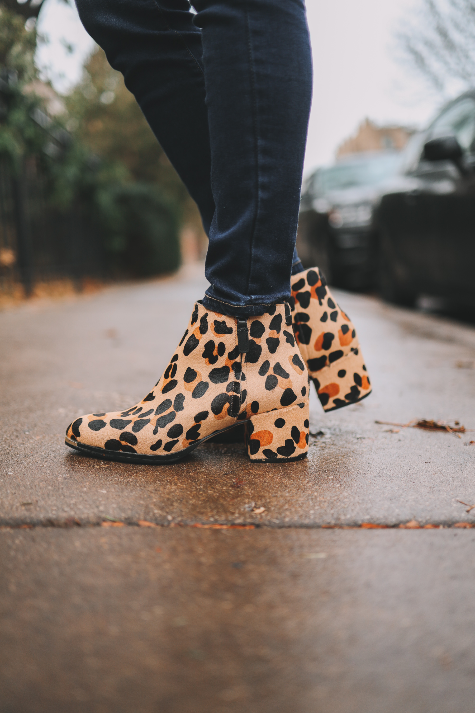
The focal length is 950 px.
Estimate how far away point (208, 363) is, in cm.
100.8
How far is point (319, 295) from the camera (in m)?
1.066
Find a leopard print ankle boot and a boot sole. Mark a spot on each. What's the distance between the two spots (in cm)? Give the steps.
Leopard print ankle boot: pixel (213, 395), depth ~ 100.4 cm
Boot sole: pixel (158, 458), depth ~ 99.9 cm
Gap in the image plane ~ 8.7 cm
Depth gap = 100.4 - 99.9 = 0.5 cm
Distance = sqrt(gap in the image plane**2 + depth gap**2) = sqrt(8.7**2 + 0.5**2) = 8.7 cm
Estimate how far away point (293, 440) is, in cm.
101.0
